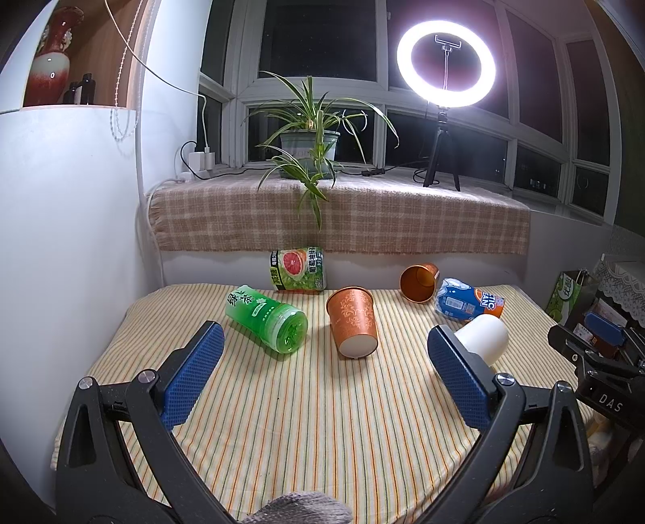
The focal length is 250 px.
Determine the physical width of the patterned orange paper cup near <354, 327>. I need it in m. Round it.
It measures about 0.06 m.
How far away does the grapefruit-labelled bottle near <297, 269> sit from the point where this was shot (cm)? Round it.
Looks like 43 cm.
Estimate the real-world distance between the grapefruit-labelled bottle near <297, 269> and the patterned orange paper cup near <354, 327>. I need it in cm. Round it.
They're about 17 cm apart.
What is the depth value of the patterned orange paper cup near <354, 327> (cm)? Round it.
About 30 cm from the camera.
